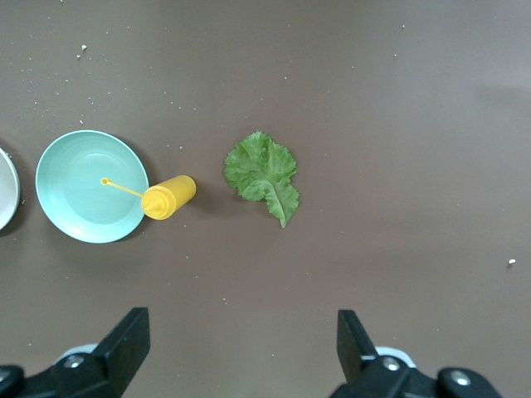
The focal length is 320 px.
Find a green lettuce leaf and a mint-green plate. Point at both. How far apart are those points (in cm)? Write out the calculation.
Green lettuce leaf: pixel (260, 166), depth ≈ 55.7 cm
Mint-green plate: pixel (93, 211), depth ≈ 58.0 cm
Difference in the image plane ≈ 31.5 cm
Depth difference = 58.0 - 55.7 = 2.3 cm
Straight-line distance = √(difference in the image plane² + depth difference²) = √(31.5² + 2.3²) = 31.6 cm
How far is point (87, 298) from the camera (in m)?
0.618
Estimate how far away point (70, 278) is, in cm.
61.1
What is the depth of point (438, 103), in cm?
54.3
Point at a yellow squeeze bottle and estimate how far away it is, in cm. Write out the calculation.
Position in the image: (163, 198)
Opposite edges: (158, 184), (178, 208)
Size in the image = √((178 - 158)² + (208 - 184)²) = 31 px
True size ≈ 4.2 cm
Depth = focal length × true size / size in the image = 320 × 4.2 / 31 = 43.4 cm
